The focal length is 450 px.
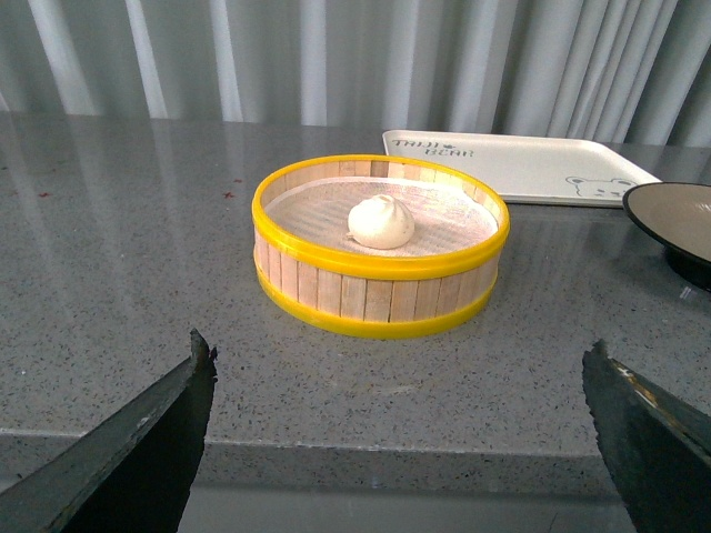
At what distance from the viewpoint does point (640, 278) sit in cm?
41.5

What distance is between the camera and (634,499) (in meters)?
0.084

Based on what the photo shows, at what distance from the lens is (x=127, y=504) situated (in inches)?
2.67

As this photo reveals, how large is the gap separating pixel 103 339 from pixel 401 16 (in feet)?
2.195

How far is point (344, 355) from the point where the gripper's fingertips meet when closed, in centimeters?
20.7

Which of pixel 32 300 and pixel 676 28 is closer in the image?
pixel 32 300

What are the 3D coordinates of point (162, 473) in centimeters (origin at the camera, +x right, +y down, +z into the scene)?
(-3.4, 3.5, 7.7)

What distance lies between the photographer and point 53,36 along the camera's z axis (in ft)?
2.391

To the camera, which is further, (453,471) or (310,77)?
(310,77)

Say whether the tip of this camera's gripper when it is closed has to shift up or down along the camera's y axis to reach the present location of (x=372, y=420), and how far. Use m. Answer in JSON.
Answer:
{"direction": "down", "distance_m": 0.065}

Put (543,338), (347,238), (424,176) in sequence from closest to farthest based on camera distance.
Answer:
(543,338) < (347,238) < (424,176)

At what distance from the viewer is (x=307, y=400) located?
0.272 meters

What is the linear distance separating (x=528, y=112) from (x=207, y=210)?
0.610m

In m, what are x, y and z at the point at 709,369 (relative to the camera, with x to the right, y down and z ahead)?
(0.251, 0.068, 0.311)

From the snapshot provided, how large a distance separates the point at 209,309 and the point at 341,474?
16.3 cm

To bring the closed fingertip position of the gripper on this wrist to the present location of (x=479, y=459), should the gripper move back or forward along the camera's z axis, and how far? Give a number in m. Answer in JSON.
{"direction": "forward", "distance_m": 0.145}

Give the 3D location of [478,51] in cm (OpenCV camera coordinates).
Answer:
(20.7, -37.3, 74.0)

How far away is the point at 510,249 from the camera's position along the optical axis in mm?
452

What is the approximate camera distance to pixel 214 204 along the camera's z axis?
502 millimetres

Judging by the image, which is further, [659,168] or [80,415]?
[659,168]

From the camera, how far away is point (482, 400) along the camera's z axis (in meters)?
0.277

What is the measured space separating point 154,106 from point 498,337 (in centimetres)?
74.1

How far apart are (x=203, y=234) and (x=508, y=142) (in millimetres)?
566

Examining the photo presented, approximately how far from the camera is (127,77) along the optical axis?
789mm

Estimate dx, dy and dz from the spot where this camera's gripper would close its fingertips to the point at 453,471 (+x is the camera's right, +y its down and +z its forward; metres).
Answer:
(0.047, 0.091, 0.150)

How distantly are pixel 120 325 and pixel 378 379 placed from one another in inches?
7.52

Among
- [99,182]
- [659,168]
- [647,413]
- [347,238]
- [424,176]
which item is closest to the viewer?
[647,413]
